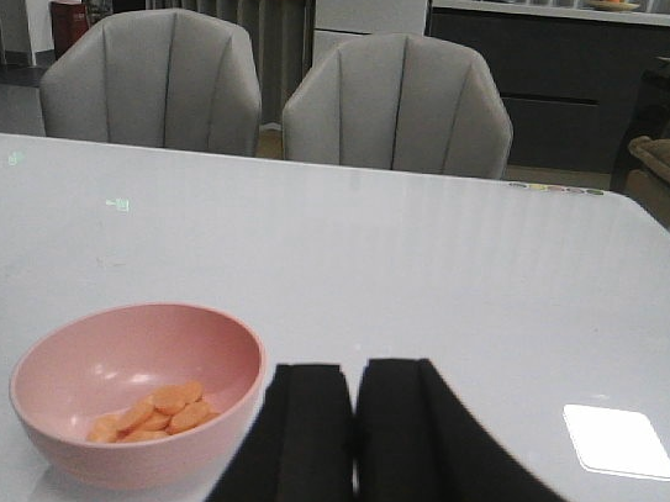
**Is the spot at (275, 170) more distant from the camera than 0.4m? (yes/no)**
Yes

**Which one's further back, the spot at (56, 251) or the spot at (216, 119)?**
The spot at (216, 119)

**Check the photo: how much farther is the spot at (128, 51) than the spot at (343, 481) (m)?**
About 1.284m

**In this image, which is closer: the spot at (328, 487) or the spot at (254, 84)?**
The spot at (328, 487)

